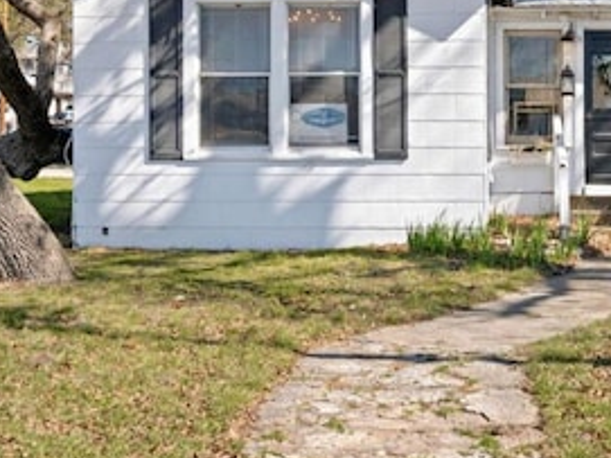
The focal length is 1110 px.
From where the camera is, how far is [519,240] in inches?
434

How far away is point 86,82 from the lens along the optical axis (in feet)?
40.7

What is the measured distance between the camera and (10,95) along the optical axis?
15570mm

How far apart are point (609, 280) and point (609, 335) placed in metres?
2.68

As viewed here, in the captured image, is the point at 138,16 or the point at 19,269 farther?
the point at 138,16

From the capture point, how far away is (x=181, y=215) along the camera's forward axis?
12453mm

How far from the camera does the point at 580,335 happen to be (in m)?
7.39

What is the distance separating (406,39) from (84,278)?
4.19 m

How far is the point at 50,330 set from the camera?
25.9 feet

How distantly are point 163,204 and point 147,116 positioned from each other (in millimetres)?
975

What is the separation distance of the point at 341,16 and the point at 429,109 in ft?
4.57

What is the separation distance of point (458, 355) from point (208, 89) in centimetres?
608

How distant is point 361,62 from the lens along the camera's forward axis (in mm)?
11833

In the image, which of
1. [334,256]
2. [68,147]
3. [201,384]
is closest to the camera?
[201,384]

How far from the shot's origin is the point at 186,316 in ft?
27.4

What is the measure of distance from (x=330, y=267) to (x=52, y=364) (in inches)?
164

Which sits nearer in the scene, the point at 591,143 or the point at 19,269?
the point at 19,269

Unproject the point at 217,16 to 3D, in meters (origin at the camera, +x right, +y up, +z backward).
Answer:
(-0.95, 2.33, -12.25)

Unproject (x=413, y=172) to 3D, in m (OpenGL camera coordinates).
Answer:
(1.17, 0.61, -11.91)

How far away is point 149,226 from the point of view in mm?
12536

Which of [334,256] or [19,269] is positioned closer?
[19,269]

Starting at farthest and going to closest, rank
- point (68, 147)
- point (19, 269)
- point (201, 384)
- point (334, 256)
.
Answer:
point (68, 147)
point (334, 256)
point (19, 269)
point (201, 384)

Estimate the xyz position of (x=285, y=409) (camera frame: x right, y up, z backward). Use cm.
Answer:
(-9, -94, -593)
